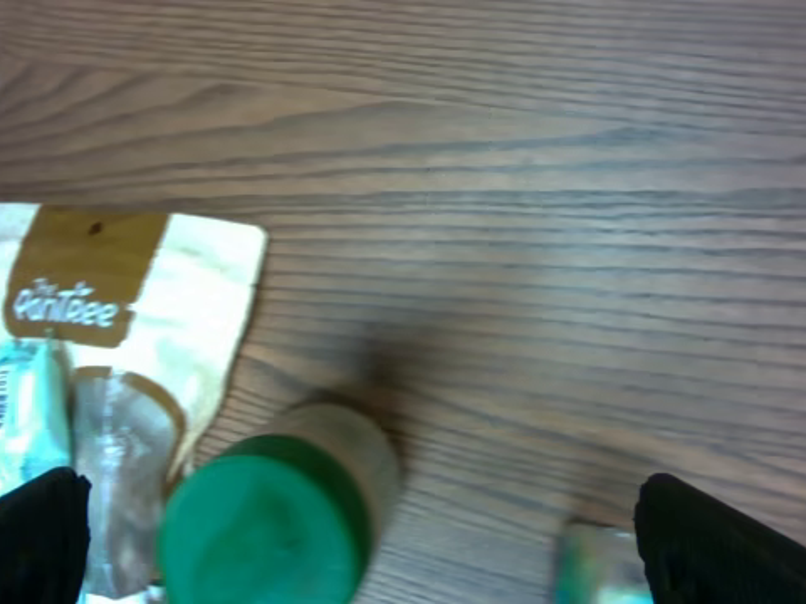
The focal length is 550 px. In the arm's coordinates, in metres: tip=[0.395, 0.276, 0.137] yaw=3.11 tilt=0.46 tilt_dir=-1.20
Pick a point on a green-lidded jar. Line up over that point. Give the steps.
Green-lidded jar: pixel (277, 512)
Going straight down, the gripper lands at: (441, 378)
Offset right in the image: about -0.041 m
Offset up in the image: about -0.030 m
Image right, in the arm's axes = (cos(yaw), sin(yaw)) = (cos(3.11), sin(3.11)) = (-1.000, 0.032)
Image up, in the arm's axes = (-sin(yaw), cos(yaw)) = (-0.032, -1.000)
Move = offset right * image right + offset up * image up = -0.041 * (-1.000, 0.032) + (-0.030) * (-0.032, -1.000) = (0.042, 0.029) m
Goal = tip + move = (0.395, 0.276) + (0.042, 0.029) = (0.437, 0.305) m
Distance to move = sqrt(0.042^2 + 0.029^2) = 0.051 m
Lined up to begin with (within 0.02 m)? 0.051 >= 0.02, so no
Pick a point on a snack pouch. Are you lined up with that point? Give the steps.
Snack pouch: pixel (130, 282)
Going straight down, the gripper lands at: (441, 378)
Offset right in the image: about -0.128 m
Offset up in the image: about 0.040 m
Image right, in the arm's axes = (cos(yaw), sin(yaw)) = (cos(3.11), sin(3.11)) = (-1.000, 0.032)
Image up, in the arm's axes = (-sin(yaw), cos(yaw)) = (-0.032, -1.000)
Move = offset right * image right + offset up * image up = -0.128 * (-1.000, 0.032) + 0.040 * (-0.032, -1.000) = (0.127, -0.044) m
Goal = tip + move = (0.395, 0.276) + (0.127, -0.044) = (0.522, 0.232) m
Distance to move = sqrt(0.127^2 + (-0.044)^2) = 0.134 m
Lined up (within 0.02 m)? 0.134 >= 0.02, so no
